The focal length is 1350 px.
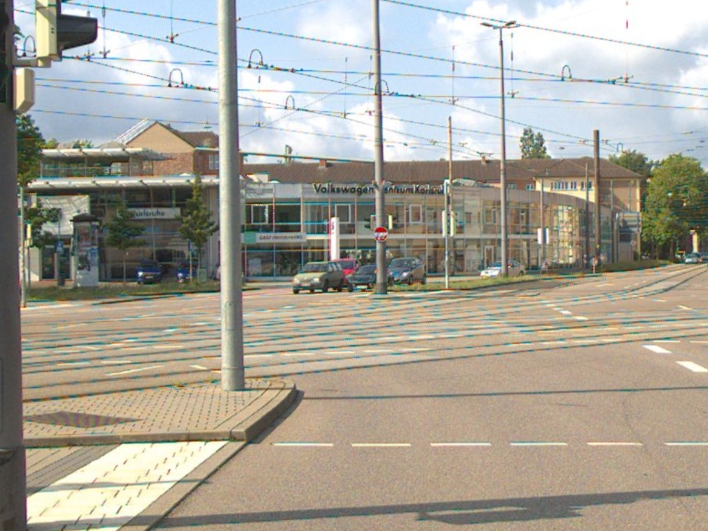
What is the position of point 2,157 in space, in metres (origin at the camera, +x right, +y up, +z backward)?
(-20.13, 5.93, -78.67)

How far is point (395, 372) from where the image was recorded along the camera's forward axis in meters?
18.9

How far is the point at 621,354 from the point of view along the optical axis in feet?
70.6

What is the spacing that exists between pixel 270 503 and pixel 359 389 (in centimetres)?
792

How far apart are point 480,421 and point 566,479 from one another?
366cm

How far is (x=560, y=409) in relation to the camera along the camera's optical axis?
14620mm

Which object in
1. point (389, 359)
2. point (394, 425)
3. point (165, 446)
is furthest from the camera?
point (389, 359)

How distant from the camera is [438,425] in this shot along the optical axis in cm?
1309

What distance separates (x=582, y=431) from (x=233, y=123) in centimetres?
535

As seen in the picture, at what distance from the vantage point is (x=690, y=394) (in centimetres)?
1624

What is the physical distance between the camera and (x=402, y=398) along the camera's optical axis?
1562 cm

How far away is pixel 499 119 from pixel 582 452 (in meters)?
67.9

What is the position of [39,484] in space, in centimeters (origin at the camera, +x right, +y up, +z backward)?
(-215, -143, -940)

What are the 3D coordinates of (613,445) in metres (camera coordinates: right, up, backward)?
(2.26, -1.50, -11.71)

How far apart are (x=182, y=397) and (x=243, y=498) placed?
5532mm

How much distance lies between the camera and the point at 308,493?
9.13 m

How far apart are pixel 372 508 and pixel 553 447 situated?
10.9 ft

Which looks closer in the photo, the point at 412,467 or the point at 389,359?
the point at 412,467

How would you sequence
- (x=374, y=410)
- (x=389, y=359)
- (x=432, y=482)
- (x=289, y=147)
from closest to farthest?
(x=432, y=482) → (x=374, y=410) → (x=389, y=359) → (x=289, y=147)

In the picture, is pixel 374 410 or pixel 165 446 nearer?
pixel 165 446

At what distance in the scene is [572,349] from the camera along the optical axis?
2244 cm

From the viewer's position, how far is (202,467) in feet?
33.3
